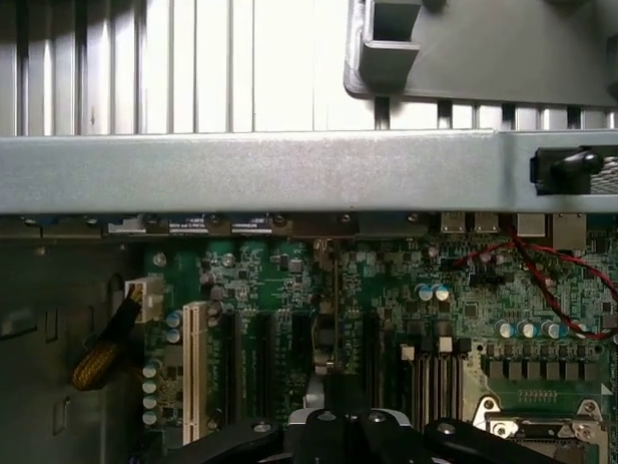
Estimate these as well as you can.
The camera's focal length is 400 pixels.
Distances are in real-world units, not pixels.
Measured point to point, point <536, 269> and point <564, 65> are 5.0 inches apart.
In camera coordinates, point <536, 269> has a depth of 8.6 inches.
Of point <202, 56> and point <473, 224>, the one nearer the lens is point <473, 224>.
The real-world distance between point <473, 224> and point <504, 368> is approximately 3.3 inches.
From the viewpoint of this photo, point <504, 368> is 8.7 inches away.
